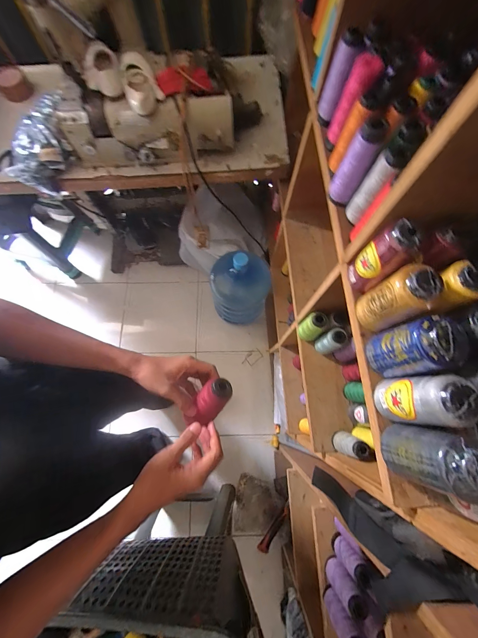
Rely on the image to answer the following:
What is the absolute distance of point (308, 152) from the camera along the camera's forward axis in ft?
1.989

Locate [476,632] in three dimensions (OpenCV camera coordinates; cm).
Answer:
(22.6, 29.9, 24.4)

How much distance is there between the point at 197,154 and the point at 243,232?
0.463m

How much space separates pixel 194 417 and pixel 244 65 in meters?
1.115

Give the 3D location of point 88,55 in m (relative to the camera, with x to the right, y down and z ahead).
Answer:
(-0.357, -0.626, 0.608)

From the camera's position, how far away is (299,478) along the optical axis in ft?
2.780

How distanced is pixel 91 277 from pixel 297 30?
132.2 cm

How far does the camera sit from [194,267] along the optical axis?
1.430 meters

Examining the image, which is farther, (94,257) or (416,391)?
(94,257)

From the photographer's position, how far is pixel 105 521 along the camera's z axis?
0.301 metres

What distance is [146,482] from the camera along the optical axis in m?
0.319

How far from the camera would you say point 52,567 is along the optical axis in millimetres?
283

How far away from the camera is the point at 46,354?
0.357 meters

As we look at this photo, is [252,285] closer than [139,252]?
Yes

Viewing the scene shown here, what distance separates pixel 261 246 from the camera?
1.238 meters

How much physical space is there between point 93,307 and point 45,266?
0.306m

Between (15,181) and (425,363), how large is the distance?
104.5cm

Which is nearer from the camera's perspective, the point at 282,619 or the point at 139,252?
the point at 282,619

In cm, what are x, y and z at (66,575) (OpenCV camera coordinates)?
(-18.6, 27.6, 27.5)

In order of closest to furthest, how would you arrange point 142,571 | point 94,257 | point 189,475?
point 189,475 → point 142,571 → point 94,257

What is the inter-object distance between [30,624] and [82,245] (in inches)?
58.21

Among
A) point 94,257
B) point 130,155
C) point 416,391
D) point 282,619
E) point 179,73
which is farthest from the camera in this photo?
point 94,257

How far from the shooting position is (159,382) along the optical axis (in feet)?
1.222
